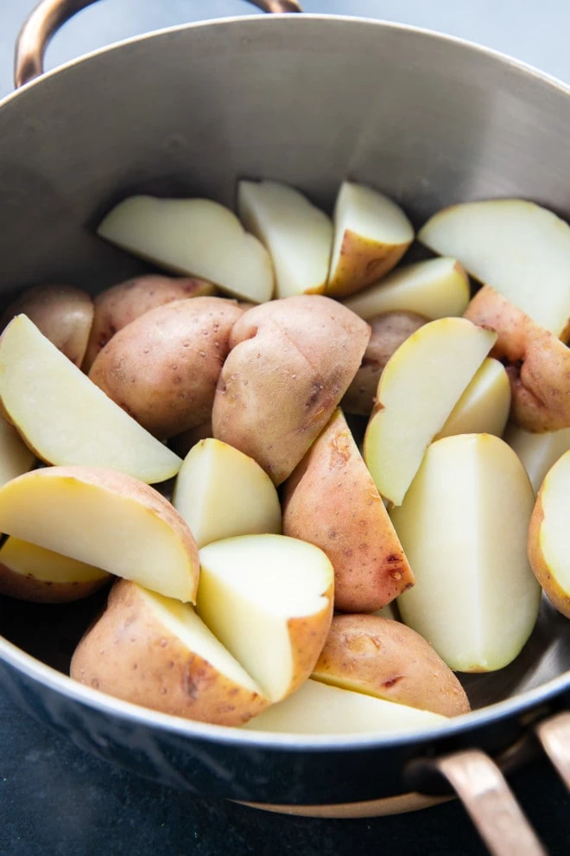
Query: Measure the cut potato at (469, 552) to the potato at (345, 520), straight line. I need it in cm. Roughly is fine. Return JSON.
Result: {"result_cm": 4}
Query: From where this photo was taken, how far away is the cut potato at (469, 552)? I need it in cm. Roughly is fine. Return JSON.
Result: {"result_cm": 36}
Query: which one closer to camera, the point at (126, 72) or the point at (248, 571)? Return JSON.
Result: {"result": "point at (248, 571)"}
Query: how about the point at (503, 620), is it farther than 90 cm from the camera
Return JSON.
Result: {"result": false}
